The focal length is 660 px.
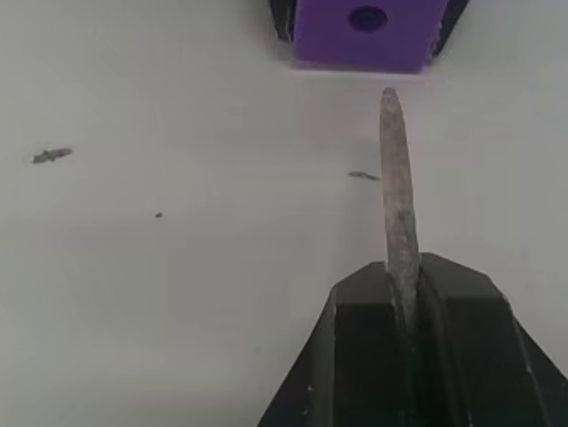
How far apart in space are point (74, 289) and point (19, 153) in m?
0.032

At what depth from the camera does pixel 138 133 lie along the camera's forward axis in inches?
5.22

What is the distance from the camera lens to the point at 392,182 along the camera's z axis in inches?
4.50

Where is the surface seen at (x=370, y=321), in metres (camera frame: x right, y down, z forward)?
(0.010, 0.012, 0.074)

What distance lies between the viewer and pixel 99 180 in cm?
12.8

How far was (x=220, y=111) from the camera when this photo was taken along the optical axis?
0.442ft

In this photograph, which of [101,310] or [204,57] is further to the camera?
[204,57]

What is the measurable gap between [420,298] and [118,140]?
74 mm

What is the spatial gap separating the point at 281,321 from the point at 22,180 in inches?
2.22

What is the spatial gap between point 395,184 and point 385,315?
0.043m

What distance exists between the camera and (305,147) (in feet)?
0.427

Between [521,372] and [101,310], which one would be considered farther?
[101,310]

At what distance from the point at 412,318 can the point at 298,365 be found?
18 millimetres

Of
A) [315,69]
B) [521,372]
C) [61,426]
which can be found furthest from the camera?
[315,69]

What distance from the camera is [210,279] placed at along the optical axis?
11.7 cm

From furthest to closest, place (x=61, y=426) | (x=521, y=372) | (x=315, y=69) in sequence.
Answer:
(x=315, y=69) > (x=61, y=426) > (x=521, y=372)

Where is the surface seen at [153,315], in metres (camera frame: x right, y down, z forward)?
(-0.022, 0.017, 0.115)

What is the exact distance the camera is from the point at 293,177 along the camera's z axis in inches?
4.99

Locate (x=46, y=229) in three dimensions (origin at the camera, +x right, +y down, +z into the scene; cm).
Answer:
(-4.3, 0.3, 12.4)

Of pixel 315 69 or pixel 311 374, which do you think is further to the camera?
pixel 315 69

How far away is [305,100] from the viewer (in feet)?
0.445

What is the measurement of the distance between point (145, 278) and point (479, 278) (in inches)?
2.40

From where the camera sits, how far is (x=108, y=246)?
0.121m
